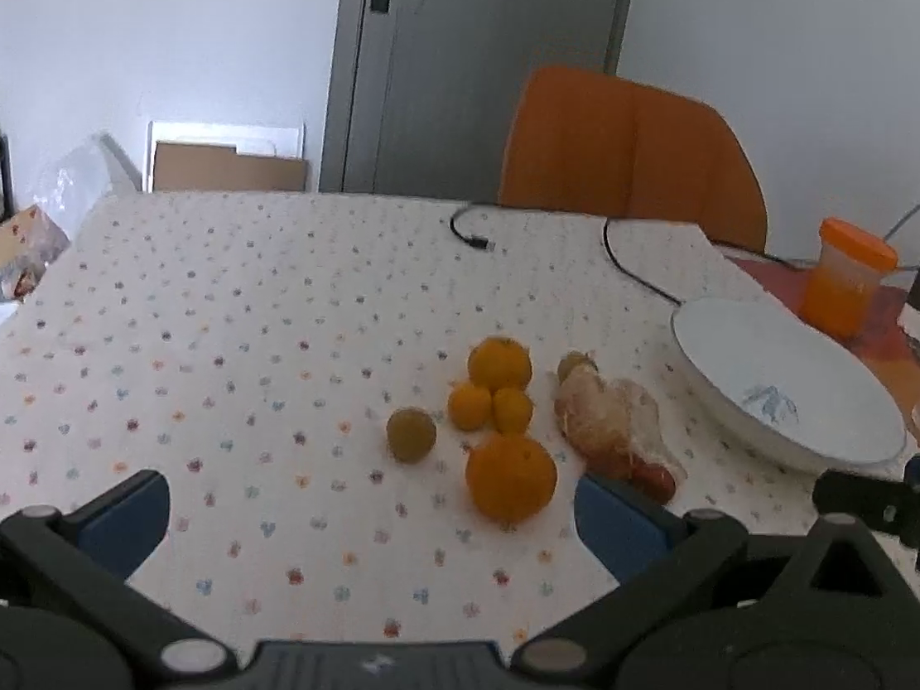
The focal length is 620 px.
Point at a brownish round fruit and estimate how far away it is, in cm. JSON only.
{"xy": [411, 432], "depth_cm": 31.0}
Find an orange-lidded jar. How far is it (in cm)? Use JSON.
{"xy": [858, 260], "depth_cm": 49.9}
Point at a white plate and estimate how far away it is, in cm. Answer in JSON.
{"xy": [779, 383], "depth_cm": 41.8}
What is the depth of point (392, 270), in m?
0.50
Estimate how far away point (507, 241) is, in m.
0.59
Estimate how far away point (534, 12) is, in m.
1.64
